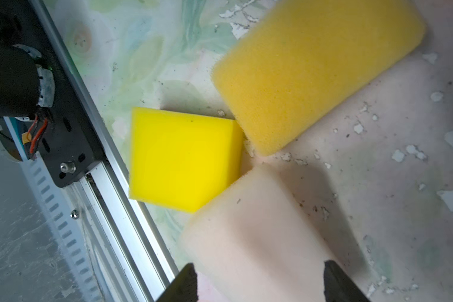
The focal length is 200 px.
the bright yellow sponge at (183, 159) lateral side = left
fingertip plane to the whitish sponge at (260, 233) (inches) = 1.4
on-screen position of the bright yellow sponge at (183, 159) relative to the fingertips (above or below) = above
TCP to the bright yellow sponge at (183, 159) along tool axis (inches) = 2.8
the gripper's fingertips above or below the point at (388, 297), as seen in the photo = above
